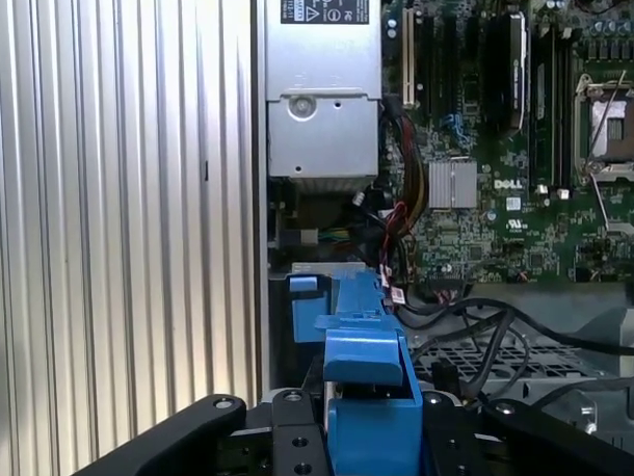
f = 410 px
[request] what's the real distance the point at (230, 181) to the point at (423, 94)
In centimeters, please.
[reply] Around 19.7 centimeters
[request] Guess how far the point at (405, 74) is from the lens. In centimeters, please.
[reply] Around 36.4 centimeters
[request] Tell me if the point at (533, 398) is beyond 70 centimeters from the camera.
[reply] No
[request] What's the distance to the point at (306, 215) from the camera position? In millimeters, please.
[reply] Around 376 millimeters
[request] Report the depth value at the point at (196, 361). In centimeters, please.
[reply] Around 39.8 centimeters
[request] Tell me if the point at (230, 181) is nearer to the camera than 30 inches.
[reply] Yes
